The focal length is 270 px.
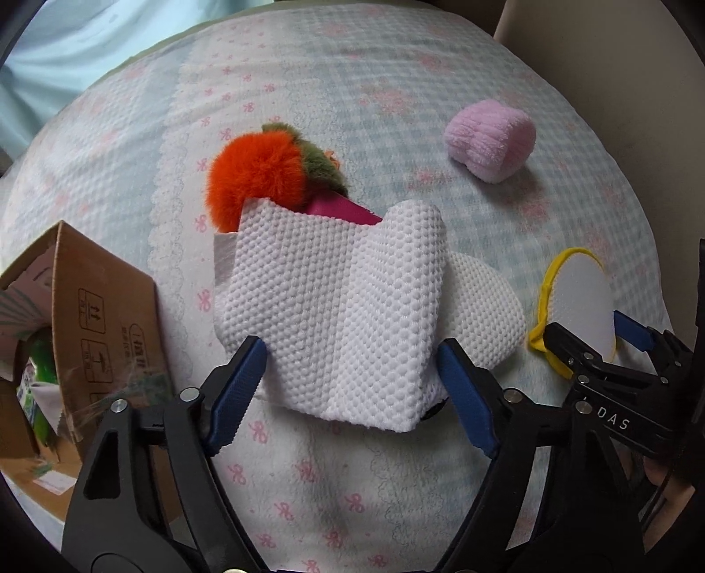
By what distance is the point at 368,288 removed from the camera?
12.1 centimetres

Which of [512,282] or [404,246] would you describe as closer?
[404,246]

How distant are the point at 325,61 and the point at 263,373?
0.321m

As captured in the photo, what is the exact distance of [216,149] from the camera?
0.676 feet

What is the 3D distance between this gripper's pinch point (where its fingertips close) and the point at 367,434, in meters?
0.067

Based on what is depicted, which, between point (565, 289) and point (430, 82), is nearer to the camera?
point (565, 289)

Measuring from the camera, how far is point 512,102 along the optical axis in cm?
24.1

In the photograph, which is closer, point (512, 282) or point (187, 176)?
point (512, 282)

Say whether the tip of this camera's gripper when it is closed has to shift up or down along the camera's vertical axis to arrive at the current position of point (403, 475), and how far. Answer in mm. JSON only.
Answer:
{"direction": "down", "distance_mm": 94}

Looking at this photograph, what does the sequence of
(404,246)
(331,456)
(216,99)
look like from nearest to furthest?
1. (404,246)
2. (331,456)
3. (216,99)

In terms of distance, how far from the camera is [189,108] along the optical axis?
0.738 ft

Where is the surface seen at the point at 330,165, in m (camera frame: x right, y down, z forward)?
(-0.013, -0.059, 0.146)

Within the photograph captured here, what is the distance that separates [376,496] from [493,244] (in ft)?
0.633

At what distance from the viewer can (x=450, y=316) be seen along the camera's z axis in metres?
0.123

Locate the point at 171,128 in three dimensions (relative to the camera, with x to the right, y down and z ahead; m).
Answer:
(-0.197, -0.152, 0.216)

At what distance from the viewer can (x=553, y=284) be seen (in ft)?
0.517

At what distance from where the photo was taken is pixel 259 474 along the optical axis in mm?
130

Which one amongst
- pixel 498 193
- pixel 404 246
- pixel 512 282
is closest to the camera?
pixel 404 246

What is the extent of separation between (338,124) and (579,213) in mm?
249

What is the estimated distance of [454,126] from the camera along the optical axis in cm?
18.0

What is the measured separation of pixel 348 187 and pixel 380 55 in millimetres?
214

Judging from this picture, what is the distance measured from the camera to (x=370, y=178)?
19.6 centimetres

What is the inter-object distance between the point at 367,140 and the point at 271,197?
0.118 m

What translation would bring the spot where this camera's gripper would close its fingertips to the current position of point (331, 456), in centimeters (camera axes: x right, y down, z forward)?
(-1.3, 8.0, 0.7)

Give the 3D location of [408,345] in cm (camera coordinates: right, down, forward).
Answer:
(2.2, 3.0, 10.2)

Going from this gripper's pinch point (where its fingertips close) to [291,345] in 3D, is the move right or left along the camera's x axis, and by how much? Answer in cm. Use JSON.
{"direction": "left", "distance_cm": 2.8}

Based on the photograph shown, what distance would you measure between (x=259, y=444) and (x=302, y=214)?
14.2cm
